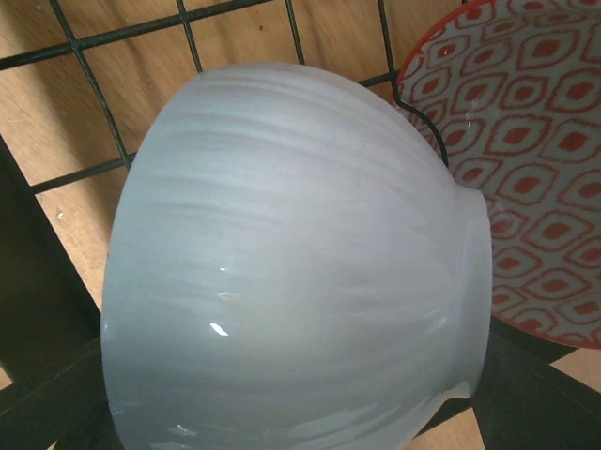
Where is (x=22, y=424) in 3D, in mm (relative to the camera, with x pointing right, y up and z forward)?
(-44, -32, 58)

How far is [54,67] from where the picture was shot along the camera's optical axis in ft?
0.43

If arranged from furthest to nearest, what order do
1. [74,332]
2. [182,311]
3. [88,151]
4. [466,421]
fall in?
[466,421], [88,151], [74,332], [182,311]

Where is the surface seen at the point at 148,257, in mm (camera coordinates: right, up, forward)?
(-26, -6, 64)

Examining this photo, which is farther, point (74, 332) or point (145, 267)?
point (74, 332)

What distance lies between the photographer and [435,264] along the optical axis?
78 mm

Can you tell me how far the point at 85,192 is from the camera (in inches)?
5.83

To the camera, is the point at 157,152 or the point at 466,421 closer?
the point at 157,152

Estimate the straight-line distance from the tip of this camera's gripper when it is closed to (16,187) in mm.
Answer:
99

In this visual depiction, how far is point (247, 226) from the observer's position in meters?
0.07

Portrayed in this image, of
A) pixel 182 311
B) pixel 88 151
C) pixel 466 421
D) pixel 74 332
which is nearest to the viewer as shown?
pixel 182 311

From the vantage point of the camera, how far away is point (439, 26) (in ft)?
0.39

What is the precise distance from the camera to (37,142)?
0.451 ft

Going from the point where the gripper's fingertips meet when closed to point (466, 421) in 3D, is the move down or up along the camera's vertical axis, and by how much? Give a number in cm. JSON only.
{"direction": "down", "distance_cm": 11.3}

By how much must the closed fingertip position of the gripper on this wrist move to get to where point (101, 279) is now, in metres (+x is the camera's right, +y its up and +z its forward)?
(-0.086, 0.009, 0.065)

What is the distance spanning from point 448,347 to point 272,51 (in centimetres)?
12.9

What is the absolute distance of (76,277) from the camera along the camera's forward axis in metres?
0.13

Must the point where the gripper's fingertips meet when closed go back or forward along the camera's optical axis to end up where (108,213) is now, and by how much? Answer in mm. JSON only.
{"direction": "forward", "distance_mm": 58}

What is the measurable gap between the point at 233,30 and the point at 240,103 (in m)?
0.09

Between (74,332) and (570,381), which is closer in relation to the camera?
(570,381)

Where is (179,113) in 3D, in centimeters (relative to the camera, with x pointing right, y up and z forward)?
(-2.4, 2.2, 7.5)

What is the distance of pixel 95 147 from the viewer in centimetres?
14.4

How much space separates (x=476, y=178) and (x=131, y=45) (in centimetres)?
15.7

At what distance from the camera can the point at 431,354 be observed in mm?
77

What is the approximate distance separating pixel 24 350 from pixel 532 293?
17.1 centimetres
